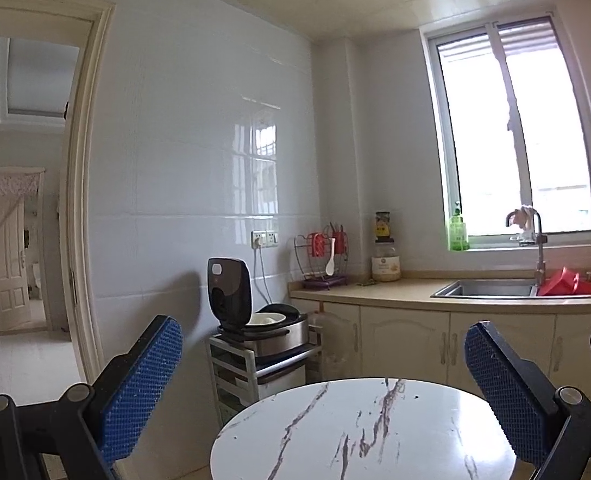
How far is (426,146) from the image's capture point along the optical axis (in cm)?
175.0

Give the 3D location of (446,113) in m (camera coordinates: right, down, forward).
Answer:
(0.864, -0.728, 1.760)

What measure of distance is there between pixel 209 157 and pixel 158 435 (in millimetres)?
1230

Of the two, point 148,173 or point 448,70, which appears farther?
point 448,70

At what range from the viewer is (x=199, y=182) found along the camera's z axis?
56.72 inches

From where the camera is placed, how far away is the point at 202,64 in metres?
1.452

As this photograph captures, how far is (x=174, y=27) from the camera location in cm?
132.2

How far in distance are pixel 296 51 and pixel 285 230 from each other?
113.4 cm

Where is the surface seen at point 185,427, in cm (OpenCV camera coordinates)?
(-48.6, 80.7, 127.9)

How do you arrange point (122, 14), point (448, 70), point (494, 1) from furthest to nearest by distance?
point (448, 70), point (494, 1), point (122, 14)

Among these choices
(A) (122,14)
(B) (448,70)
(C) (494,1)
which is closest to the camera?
(A) (122,14)

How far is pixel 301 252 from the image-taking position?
1.860 meters

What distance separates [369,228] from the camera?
1942mm

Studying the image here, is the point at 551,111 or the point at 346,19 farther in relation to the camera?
the point at 346,19

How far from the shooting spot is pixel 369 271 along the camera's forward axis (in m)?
1.893

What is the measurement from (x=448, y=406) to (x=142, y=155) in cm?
130.3

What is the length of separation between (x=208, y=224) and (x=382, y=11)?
1.513 metres

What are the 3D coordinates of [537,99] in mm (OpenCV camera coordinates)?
(1310, -762, 1422)

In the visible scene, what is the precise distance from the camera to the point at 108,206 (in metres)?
1.153

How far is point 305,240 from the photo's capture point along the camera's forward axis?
6.245ft

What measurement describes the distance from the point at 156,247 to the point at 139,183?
10.26 inches

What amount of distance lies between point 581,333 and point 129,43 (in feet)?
6.821

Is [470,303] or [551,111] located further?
[551,111]
